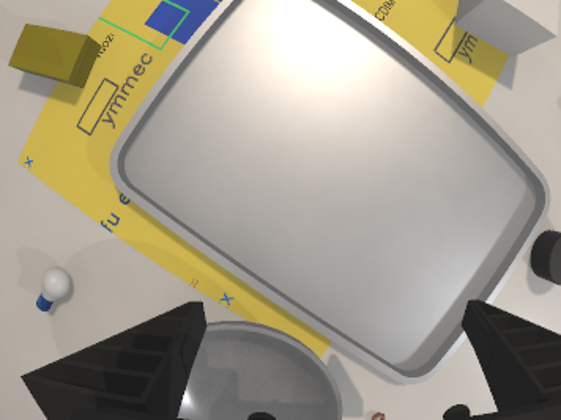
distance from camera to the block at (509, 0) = 15.8cm
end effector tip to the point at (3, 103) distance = 28.9cm
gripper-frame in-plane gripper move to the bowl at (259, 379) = left 3.9cm, down 12.7cm
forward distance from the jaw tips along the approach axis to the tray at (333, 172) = 13.4cm
